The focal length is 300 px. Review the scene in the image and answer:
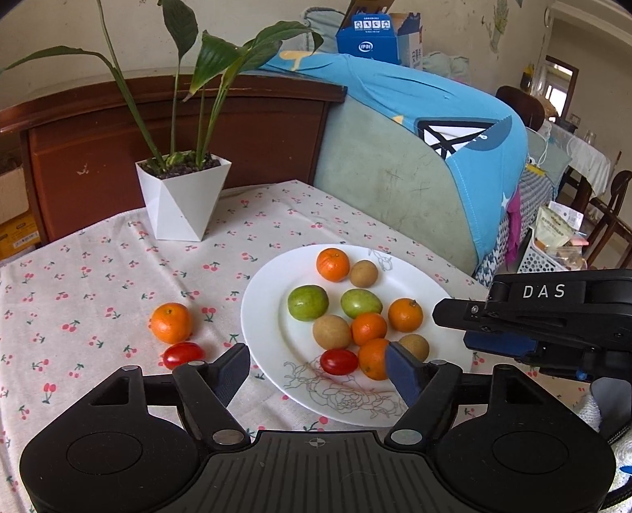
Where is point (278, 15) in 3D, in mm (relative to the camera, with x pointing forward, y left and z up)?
(639, 103, 665)

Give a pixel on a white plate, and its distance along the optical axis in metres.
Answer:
(269, 320), 0.236 metres

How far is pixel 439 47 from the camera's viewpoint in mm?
1085

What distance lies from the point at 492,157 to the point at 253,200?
1.091 ft

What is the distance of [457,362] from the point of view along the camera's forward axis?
22.5 centimetres

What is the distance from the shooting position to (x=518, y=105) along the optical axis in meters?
1.41

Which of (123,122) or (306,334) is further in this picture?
(123,122)

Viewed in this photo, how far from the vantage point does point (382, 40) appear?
1.606 ft

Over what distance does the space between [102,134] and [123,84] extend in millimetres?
63

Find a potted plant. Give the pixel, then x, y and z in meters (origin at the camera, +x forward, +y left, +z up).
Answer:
[183,198], at (0.284, 0.133, 0.060)

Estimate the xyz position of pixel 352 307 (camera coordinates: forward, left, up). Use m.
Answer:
(0.249, -0.030, -0.042)

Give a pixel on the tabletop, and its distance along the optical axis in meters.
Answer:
(93, 279), 0.243 meters

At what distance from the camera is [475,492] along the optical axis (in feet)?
0.12

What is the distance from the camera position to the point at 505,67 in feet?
5.40

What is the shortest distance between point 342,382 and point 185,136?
32.8 centimetres

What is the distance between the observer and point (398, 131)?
0.41m

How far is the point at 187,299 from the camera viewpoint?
9.71 inches

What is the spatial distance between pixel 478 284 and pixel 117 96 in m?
0.47

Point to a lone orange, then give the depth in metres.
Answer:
(171, 323), 0.200 metres

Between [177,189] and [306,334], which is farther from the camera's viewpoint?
[177,189]

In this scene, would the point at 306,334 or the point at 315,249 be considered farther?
the point at 315,249
